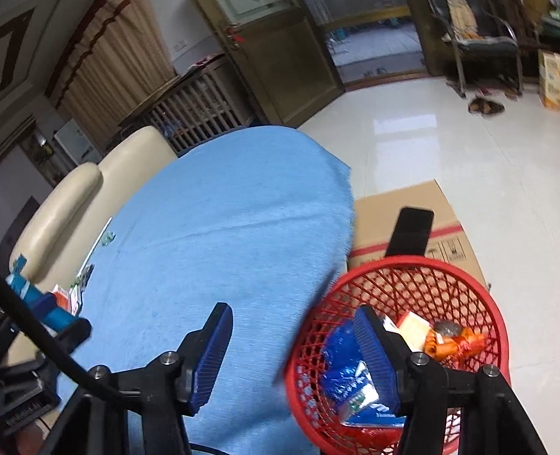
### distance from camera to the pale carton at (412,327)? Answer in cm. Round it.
29 cm

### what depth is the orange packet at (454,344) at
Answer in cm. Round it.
21 cm

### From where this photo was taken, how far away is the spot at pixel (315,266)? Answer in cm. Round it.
27 cm

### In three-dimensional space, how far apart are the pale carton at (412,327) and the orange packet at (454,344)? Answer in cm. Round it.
9 cm

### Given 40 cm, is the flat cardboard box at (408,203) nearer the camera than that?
no

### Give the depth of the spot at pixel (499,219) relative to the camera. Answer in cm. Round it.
76 cm

